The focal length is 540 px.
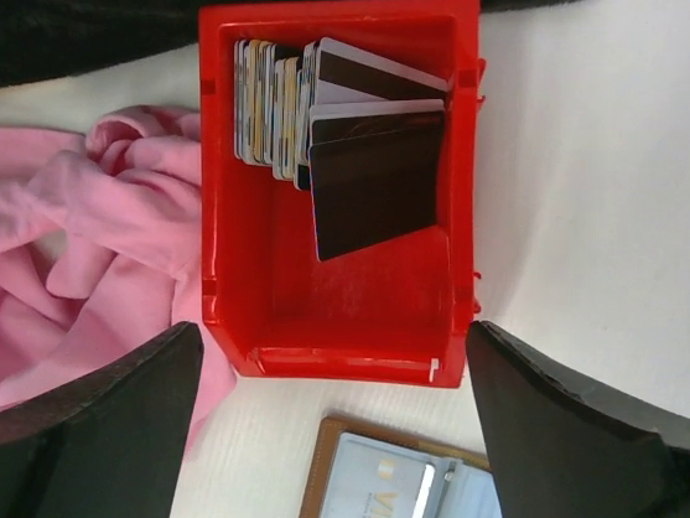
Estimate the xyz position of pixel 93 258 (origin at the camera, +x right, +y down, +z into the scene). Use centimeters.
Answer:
(-13.5, 0.0, 28.6)

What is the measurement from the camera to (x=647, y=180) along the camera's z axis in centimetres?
28.5

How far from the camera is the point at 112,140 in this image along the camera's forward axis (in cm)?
29.4

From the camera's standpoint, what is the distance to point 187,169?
0.868 ft

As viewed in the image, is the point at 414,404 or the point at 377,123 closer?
the point at 377,123

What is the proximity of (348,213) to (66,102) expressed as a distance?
0.207m

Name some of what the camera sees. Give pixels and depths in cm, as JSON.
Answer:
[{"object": "red bin", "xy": [336, 359], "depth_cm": 27.4}, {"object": "cards", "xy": [336, 134], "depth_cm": 24.3}]

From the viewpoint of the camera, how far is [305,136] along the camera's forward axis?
0.242 metres

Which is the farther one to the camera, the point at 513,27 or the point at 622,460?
the point at 513,27

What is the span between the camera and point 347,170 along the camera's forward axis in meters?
0.249

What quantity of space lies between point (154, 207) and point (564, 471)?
0.711 ft

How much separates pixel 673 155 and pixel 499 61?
0.338ft

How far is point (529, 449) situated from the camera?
0.102 metres

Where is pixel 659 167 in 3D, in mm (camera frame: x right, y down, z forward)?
(165, -48, 283)

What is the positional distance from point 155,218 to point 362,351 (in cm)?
12.0

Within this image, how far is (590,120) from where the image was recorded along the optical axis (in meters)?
0.287

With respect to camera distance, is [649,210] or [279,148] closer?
[279,148]

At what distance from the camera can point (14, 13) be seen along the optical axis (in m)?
0.228
